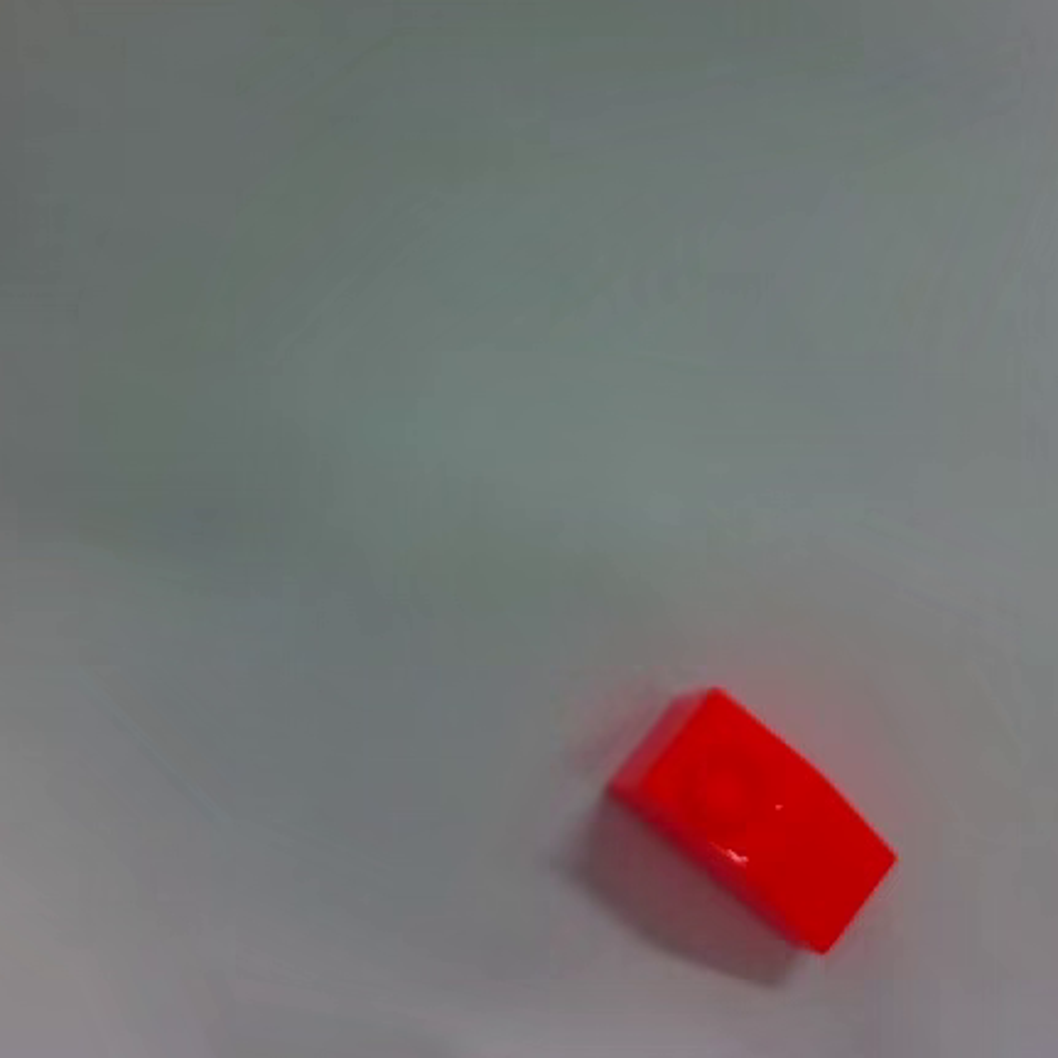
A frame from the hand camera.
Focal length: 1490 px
**Question:** How wide does the dark red block measure?
**Answer:** 1.8 cm

**Question:** camera to the dark red block distance pls
**Answer:** 18.4 cm

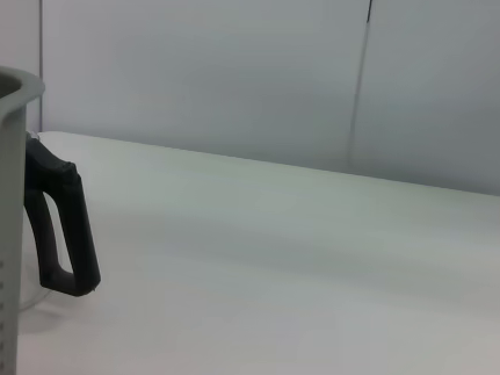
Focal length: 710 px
**Question:** How wide does the black handle measure?
**Answer:** 4.0 cm

**Question:** camera to the black handle distance pls
**Answer:** 45.3 cm

